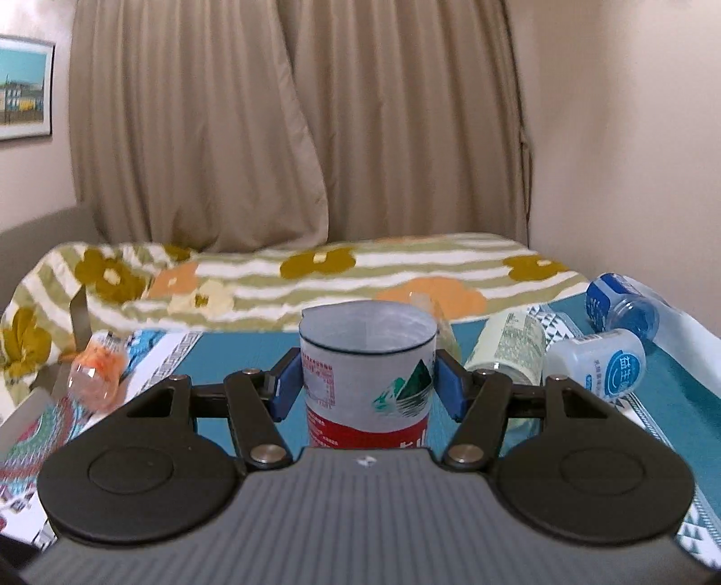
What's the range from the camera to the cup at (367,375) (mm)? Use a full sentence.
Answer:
The cup at (367,375) lies at roughly 106 mm from the camera.
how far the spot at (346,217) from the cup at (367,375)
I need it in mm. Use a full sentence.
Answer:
The distance separating the spot at (346,217) and the cup at (367,375) is roughly 1349 mm.
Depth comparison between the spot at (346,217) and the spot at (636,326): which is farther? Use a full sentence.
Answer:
Of the two, the spot at (346,217) and the spot at (636,326), the farther is the spot at (346,217).
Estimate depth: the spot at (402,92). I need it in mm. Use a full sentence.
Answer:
Relative to the camera, the spot at (402,92) sits at a depth of 1221 mm.
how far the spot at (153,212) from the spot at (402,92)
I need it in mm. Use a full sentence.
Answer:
As the crow flies, the spot at (153,212) to the spot at (402,92) is 1235 mm.
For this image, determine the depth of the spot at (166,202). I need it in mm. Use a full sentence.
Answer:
From the look of it, the spot at (166,202) is 1337 mm from the camera.
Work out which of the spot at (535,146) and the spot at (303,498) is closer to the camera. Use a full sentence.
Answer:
The nearer to the camera, of the spot at (535,146) and the spot at (303,498), is the spot at (303,498).
